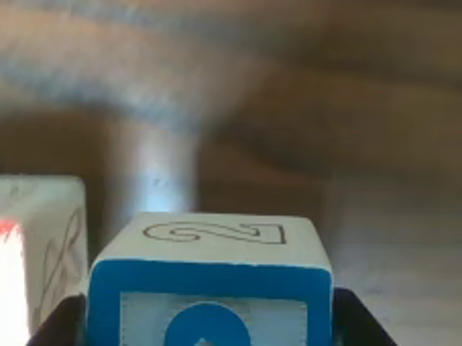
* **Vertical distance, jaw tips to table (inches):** 1.3
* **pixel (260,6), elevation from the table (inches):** 0.0
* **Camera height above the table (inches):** 4.8
